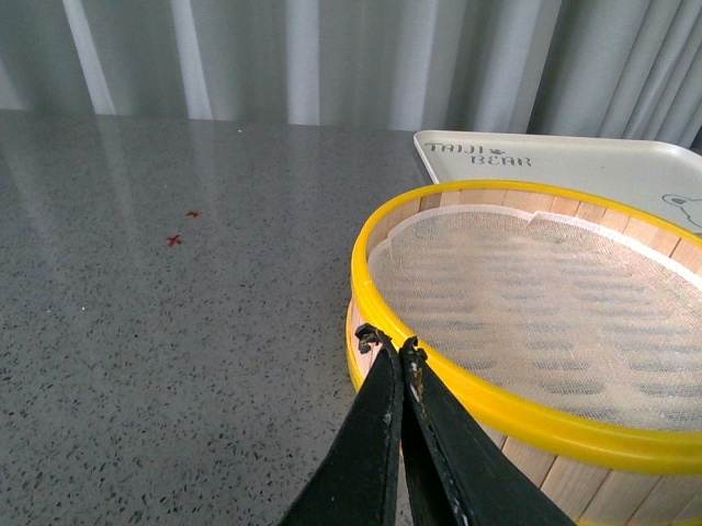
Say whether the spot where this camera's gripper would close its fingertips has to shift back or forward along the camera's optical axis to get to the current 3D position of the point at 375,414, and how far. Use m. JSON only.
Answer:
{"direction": "back", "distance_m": 0.027}

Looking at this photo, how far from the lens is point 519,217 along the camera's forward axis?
0.333 m

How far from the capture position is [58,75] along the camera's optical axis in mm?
631

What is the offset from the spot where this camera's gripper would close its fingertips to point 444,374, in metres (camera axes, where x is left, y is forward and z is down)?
(-0.027, 0.066, 0.019)

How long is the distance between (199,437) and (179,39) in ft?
1.859

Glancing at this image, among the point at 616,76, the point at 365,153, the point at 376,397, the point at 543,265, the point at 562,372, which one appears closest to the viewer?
the point at 376,397

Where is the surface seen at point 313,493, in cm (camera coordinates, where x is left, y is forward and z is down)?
(0.5, 6.0, 3.1)

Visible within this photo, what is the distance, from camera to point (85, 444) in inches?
8.09

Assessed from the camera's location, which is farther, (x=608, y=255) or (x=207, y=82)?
(x=207, y=82)

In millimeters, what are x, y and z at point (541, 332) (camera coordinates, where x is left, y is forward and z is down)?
(-108, 248, 36)

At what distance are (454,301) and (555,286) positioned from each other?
73 mm

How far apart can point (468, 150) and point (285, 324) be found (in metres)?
0.427

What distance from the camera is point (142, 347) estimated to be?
0.260 meters

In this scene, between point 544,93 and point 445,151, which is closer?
point 445,151

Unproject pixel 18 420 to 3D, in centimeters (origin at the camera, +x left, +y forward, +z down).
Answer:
(16.5, 21.5, 7.4)

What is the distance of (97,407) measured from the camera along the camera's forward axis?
8.78 inches

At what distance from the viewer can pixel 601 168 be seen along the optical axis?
1.895ft

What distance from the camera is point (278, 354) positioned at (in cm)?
26.1

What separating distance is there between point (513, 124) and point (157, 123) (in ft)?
1.736

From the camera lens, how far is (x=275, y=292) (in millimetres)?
311

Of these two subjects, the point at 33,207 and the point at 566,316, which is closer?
the point at 566,316

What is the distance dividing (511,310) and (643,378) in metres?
0.074

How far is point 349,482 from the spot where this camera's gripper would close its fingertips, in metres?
0.042

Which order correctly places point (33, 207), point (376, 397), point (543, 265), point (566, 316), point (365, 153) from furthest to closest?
point (365, 153), point (33, 207), point (543, 265), point (566, 316), point (376, 397)

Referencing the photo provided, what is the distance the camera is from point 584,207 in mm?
317

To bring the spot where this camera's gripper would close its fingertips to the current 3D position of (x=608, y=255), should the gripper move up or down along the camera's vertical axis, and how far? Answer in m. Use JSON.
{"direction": "up", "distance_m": 0.032}

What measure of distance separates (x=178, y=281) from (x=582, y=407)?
26.6 cm
